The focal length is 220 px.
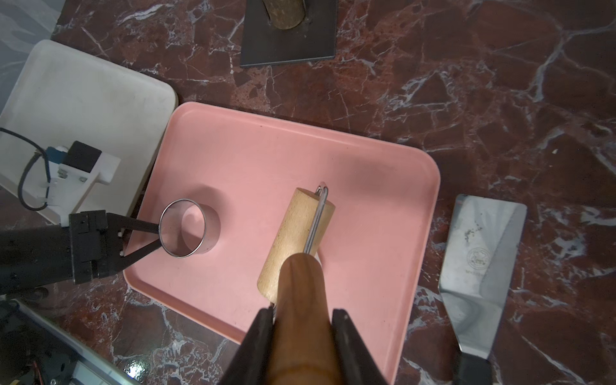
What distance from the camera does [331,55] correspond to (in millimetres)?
299

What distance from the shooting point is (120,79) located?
38.0 centimetres

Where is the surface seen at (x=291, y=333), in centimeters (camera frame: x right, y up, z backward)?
(-0.3, -4.0, -6.6)

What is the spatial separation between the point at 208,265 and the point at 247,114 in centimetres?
20.4

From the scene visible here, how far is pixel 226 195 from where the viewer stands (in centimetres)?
30.6

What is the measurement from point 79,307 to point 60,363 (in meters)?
0.07

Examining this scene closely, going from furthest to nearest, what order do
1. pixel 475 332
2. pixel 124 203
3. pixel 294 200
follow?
1. pixel 124 203
2. pixel 475 332
3. pixel 294 200

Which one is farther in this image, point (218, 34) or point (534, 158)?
point (218, 34)

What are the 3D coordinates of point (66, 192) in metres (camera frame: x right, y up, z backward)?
(-0.259, 0.002, -0.239)

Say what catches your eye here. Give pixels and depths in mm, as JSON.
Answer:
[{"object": "steel spatula", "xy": [483, 249], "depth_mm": 228}]

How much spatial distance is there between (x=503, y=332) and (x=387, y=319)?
0.11 meters

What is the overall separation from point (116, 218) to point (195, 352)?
0.19 meters

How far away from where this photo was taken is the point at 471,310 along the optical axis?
0.22 m

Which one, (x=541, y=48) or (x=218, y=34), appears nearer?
(x=541, y=48)

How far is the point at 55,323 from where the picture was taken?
348mm

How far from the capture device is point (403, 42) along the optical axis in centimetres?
28.4

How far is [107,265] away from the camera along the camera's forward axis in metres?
0.24

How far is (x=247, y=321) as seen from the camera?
0.28 meters
